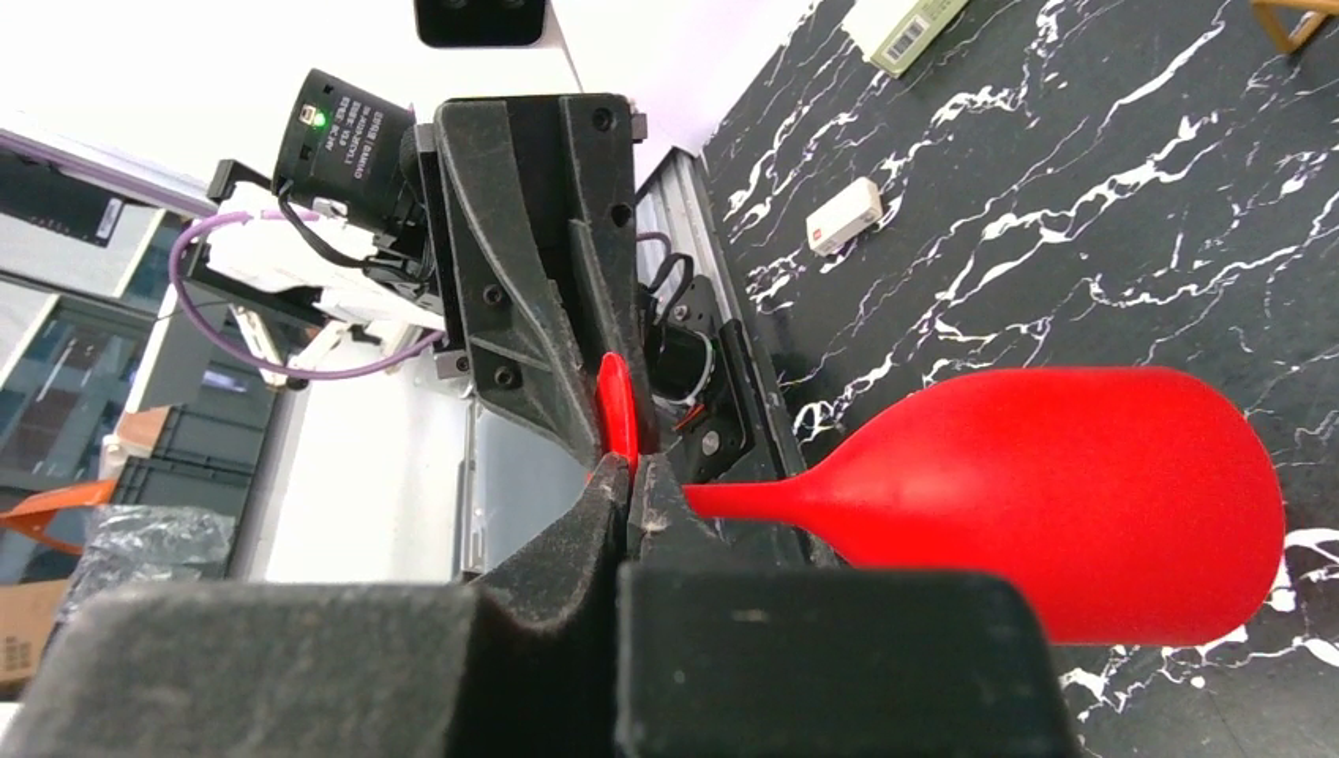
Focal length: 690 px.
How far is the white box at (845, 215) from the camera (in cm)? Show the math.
True span ≈ 6.0 cm
Endpoints: (808, 244), (877, 191)
Apparent span = √((877 − 808)² + (244 − 191)²) = 87 px
Distance from the camera = focal length × true span / apparent span = 690 × 6.0 / 87 = 47.6 cm
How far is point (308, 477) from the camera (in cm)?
230.5
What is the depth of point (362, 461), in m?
2.435
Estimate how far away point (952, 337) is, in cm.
39.7
